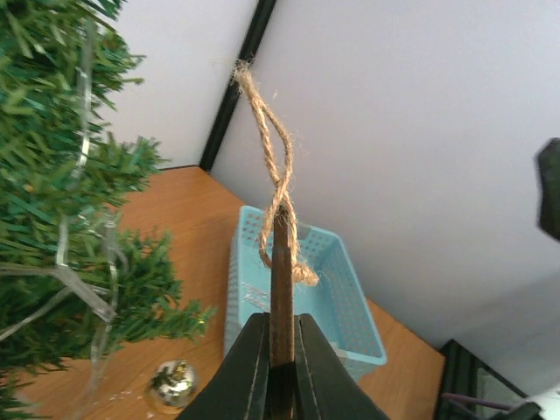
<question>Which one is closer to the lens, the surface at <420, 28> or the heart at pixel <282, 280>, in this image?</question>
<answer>the heart at pixel <282, 280></answer>
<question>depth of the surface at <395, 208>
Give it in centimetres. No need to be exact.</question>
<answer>72 centimetres</answer>
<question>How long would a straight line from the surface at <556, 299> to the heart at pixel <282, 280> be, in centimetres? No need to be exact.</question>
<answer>73 centimetres</answer>
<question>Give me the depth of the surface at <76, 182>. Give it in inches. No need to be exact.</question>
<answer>5 inches</answer>
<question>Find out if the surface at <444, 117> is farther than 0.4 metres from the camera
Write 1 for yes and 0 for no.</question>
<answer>1</answer>
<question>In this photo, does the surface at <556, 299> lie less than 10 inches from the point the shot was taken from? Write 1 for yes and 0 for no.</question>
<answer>0</answer>
